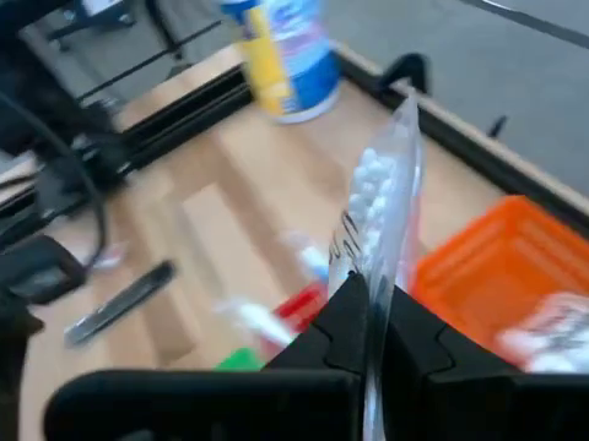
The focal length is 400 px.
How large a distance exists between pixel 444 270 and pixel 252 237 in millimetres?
206

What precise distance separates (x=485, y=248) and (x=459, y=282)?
1.39 inches

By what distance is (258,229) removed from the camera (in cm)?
43.2

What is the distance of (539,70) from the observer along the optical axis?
1.503m

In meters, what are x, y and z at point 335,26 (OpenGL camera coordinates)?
(0.226, 1.054, -2.140)

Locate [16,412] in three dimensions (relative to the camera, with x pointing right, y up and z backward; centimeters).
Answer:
(-14.2, -9.9, -21.6)

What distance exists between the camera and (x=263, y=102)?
1.667 feet

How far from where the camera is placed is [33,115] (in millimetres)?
457

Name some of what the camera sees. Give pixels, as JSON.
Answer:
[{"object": "clear sachet", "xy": [376, 214]}]

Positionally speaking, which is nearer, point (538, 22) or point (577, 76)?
point (577, 76)

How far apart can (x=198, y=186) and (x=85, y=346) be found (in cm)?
21.0

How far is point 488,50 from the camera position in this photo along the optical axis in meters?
1.672

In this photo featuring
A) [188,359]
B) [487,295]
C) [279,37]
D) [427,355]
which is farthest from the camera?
[279,37]

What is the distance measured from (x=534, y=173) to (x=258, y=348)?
0.945 feet

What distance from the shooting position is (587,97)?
135.0 centimetres

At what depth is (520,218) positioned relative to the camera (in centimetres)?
29.9

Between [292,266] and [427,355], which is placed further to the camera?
[292,266]

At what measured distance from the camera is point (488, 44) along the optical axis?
1.693 meters
